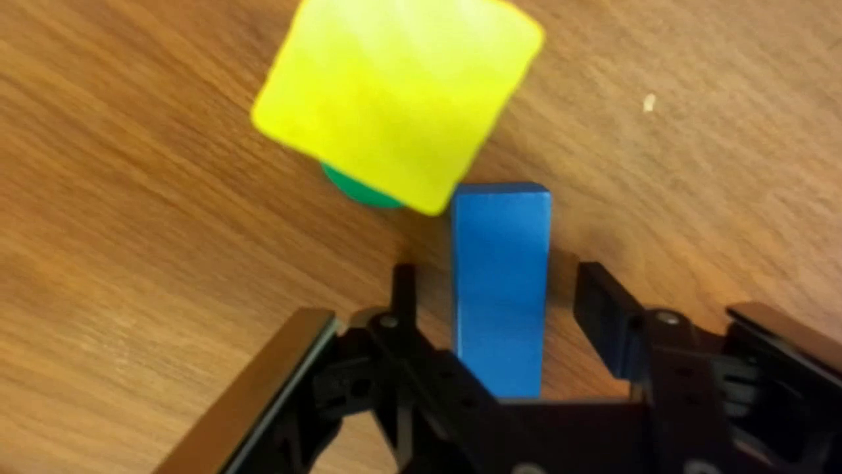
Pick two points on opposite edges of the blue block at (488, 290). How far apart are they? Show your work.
Real span: about 2.9 cm
Edge pixels: (454, 290), (545, 290)
Apparent span = 545 - 454 = 91 px
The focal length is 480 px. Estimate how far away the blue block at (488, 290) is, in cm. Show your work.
Depth = focal length * real span / apparent span = 480 * 2.9 / 91 = 15.3 cm
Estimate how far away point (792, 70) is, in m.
0.154
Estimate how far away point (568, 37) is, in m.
0.147
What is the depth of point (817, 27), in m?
0.150
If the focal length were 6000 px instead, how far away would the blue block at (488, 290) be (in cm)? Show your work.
Depth = focal length * real span / apparent span = 6000 * 2.9 / 91 = 191.2 cm
